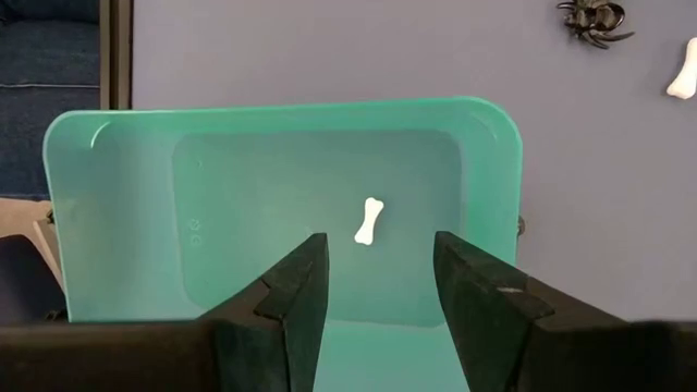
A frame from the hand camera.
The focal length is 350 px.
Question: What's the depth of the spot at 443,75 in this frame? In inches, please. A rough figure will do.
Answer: 7 in

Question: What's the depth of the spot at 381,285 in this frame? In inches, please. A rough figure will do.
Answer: 8 in

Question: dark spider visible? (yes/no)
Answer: Yes

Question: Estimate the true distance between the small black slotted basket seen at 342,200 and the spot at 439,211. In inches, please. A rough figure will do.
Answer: Small black slotted basket not visible

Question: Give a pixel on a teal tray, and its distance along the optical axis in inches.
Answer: 120,186, 8 in

